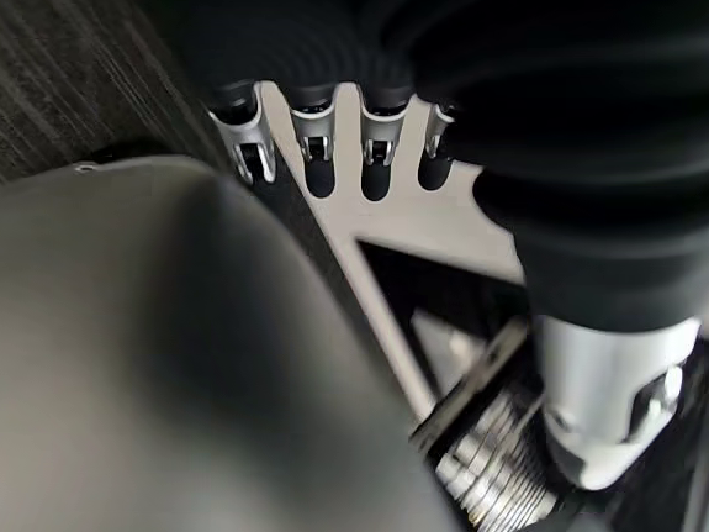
Q: Estimate the distance between the camera and point (205, 151). I need it in metres. No need to be exact.
A: 0.63 m
Q: From the camera, how far is point (312, 436) in metres? No need to be exact.
A: 0.11 m
Q: What depth would a depth sensor at the camera report for point (217, 22) in metres? No need to be exact.
A: 0.08 m
Q: Checking: how far is point (181, 8) from my camera right now in metres? No need to be exact.
A: 0.08 m
Q: I'd like the distance from the camera to point (58, 527). I need it in metres. No need to be exact.
A: 0.08 m
Q: Where along the depth axis is point (271, 42), counting from the camera in metres? No need to be exact.
A: 0.08 m
Q: Say the depth of point (587, 272). I need it in metres. No need to be exact.
A: 0.07 m
